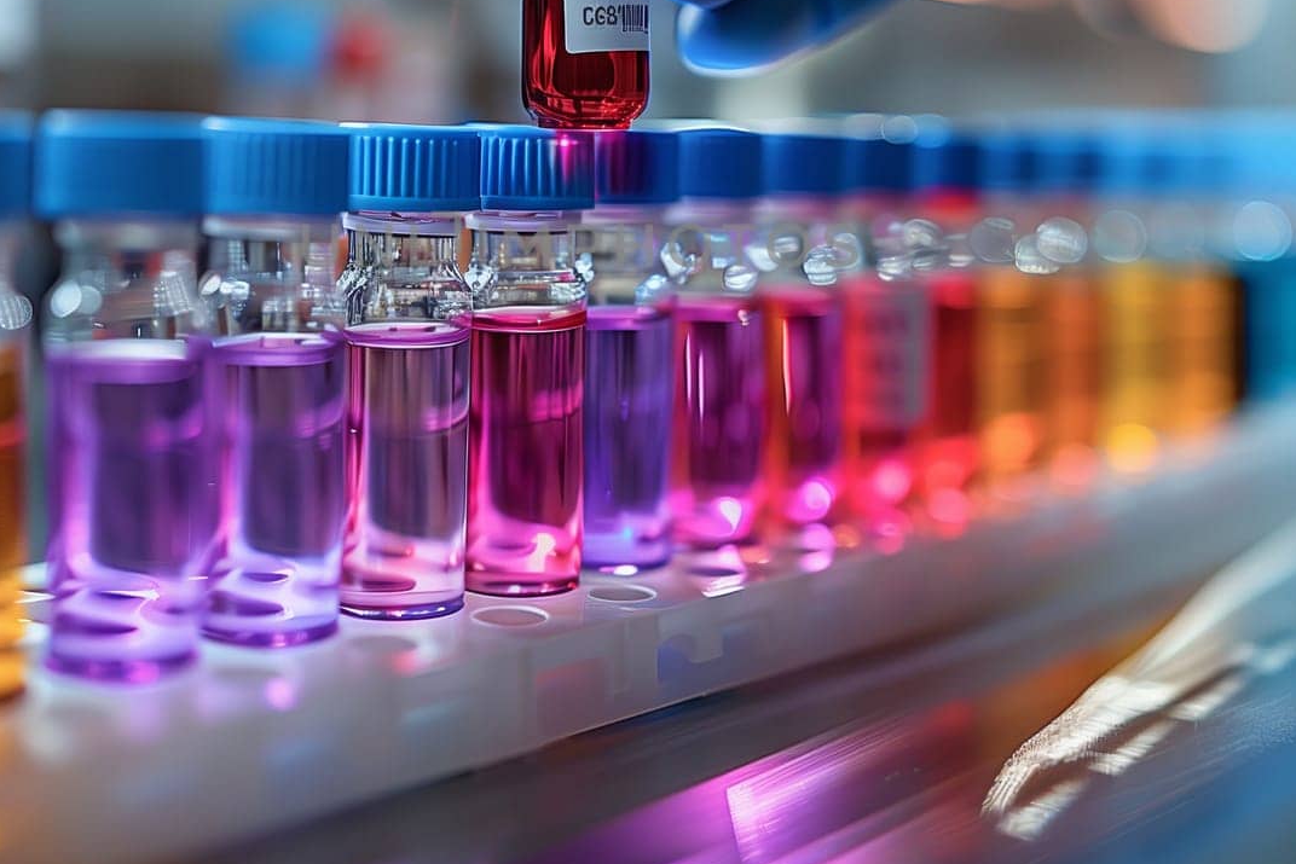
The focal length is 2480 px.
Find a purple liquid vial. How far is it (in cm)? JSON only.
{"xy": [127, 506], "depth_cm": 18.9}
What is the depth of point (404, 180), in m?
0.189
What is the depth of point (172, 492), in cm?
18.9
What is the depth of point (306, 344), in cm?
19.6
